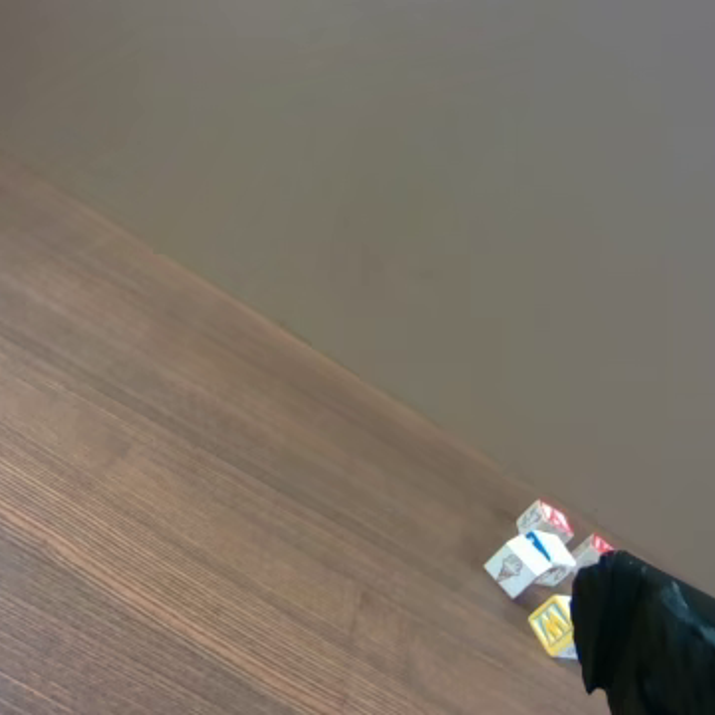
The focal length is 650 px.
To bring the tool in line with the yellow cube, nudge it right.
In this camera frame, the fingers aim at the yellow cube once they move down.
